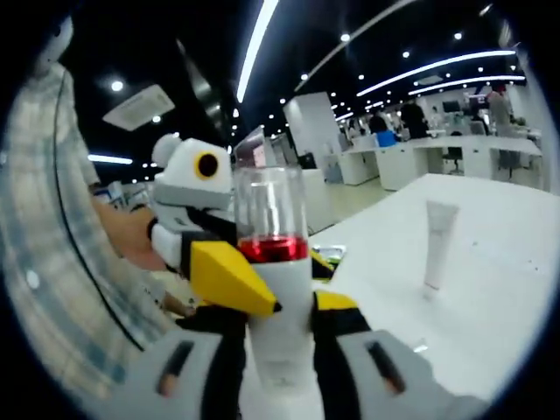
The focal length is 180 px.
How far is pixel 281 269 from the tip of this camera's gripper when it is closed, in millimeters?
54

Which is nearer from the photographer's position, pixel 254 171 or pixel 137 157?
pixel 254 171

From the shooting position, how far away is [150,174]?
4.73 m

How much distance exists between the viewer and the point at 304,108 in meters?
4.30

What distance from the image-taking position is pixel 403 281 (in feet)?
0.97

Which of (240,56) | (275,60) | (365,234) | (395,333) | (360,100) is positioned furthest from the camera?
(360,100)

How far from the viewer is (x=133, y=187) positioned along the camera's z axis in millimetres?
4409

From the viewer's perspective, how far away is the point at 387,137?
8.150 feet

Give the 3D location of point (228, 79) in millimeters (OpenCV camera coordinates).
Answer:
(-916, -2293, 2557)

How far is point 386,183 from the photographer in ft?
8.65

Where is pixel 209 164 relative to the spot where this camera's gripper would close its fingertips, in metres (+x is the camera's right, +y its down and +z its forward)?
(-0.077, -0.096, 0.029)

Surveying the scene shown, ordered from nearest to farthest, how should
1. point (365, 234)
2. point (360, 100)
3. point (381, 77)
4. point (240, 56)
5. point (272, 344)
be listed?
1. point (272, 344)
2. point (365, 234)
3. point (240, 56)
4. point (381, 77)
5. point (360, 100)

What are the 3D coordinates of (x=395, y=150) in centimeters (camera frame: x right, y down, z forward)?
(167.5, -84.5, 220.8)

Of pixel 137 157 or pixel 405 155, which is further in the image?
pixel 137 157

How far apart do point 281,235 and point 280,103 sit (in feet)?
18.07

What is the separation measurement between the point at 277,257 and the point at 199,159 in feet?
0.39

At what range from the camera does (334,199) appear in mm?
3189

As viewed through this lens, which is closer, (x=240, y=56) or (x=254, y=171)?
(x=254, y=171)

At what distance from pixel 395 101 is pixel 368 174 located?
139.28 inches

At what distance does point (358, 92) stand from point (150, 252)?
248.89 inches

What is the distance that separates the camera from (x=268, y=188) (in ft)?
0.28

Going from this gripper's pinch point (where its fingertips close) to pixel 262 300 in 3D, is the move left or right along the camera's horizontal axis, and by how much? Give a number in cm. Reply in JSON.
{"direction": "left", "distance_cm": 1.8}

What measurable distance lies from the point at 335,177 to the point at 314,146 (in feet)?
3.34

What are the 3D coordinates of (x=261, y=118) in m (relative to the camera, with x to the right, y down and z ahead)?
(-0.618, -2.872, 5.324)

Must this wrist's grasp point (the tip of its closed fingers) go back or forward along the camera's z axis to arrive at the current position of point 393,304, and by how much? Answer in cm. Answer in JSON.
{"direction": "forward", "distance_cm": 12.9}

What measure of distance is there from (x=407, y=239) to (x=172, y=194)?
53.1 cm

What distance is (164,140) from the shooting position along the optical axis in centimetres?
15.0
